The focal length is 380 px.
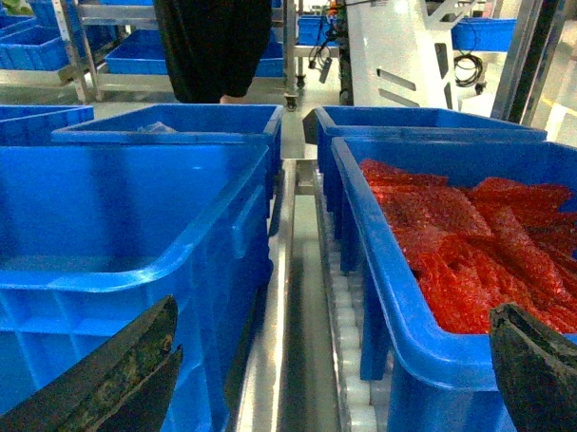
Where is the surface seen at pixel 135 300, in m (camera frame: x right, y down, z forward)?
(-0.073, 0.040, 0.183)

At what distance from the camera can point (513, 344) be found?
0.087m

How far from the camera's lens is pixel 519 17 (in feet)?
2.308

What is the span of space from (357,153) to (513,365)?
21.02 inches

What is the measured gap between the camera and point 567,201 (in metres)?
0.520

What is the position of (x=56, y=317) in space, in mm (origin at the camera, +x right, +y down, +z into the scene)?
(-113, 50, 188)

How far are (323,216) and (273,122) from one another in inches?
8.12

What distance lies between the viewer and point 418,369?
15.0 cm

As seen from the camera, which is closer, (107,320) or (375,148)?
(107,320)

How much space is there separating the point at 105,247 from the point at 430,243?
432 mm

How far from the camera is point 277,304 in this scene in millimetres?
440

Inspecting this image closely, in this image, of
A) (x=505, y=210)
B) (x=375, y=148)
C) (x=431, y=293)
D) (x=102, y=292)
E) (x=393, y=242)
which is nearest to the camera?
(x=102, y=292)

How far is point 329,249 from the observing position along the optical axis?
0.613 metres

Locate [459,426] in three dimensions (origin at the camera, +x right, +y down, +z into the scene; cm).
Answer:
(7.7, 9.5, 16.8)

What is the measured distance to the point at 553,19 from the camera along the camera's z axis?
730mm

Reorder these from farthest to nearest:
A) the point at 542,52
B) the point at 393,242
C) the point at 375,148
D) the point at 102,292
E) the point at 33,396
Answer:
1. the point at 542,52
2. the point at 375,148
3. the point at 393,242
4. the point at 102,292
5. the point at 33,396

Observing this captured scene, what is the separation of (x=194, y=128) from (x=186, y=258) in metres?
0.918

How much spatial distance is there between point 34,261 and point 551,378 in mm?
622

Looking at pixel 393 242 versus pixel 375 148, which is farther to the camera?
pixel 375 148

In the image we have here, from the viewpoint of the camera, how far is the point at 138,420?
0.259 ft

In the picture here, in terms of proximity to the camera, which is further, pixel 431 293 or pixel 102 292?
pixel 431 293

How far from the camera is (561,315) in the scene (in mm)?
327

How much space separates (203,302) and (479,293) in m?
0.196
